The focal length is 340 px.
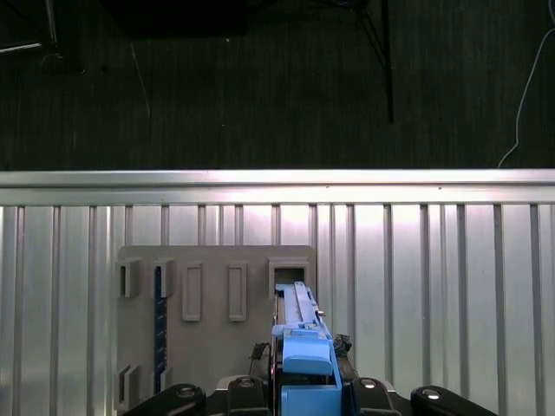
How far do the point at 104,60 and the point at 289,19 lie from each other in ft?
2.153

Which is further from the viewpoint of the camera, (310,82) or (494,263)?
(310,82)

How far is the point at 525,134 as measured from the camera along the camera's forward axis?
3.743 ft

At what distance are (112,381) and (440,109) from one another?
118.5 centimetres

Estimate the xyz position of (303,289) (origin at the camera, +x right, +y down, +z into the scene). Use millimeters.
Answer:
(17, 52, 233)

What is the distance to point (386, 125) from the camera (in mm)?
1143

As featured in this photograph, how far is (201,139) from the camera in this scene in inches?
45.89

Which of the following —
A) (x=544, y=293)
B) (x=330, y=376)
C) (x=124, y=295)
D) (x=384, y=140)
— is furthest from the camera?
(x=384, y=140)

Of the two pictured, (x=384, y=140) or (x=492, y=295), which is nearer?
(x=492, y=295)

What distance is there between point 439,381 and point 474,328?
6.8cm

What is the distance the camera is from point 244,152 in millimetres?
1157

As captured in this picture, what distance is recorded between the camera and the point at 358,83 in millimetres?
1149

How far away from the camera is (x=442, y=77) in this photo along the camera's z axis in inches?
45.12

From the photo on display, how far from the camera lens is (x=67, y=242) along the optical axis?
1.194ft

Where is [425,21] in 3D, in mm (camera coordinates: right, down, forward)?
(502, -648, 1153)

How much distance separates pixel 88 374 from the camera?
360 millimetres

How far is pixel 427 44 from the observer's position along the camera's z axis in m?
1.150

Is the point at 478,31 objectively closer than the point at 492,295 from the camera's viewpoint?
No

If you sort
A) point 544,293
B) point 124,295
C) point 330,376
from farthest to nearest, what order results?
point 544,293 > point 124,295 > point 330,376

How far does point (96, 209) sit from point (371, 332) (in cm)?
32.1

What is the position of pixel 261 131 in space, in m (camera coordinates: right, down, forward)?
(-0.054, -0.272, 1.156)

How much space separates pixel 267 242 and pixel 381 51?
3.158ft

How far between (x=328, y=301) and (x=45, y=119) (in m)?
1.261
